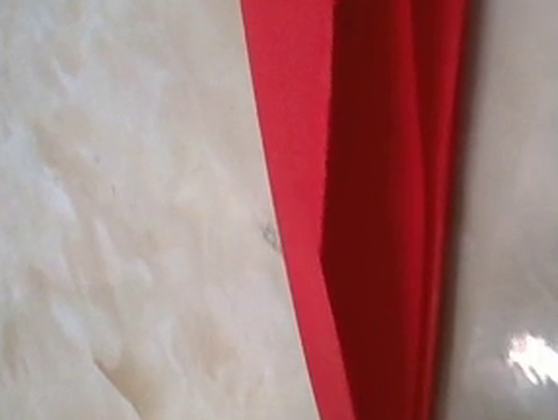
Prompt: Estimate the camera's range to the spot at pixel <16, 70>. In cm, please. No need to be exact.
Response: about 16 cm

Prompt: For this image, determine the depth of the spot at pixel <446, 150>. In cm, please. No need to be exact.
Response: about 7 cm

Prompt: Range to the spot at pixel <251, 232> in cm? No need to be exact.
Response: about 10 cm

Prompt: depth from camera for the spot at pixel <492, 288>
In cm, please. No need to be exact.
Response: about 7 cm

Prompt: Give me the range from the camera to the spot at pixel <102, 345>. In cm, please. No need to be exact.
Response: about 14 cm

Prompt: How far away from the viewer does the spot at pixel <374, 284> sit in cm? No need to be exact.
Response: about 8 cm

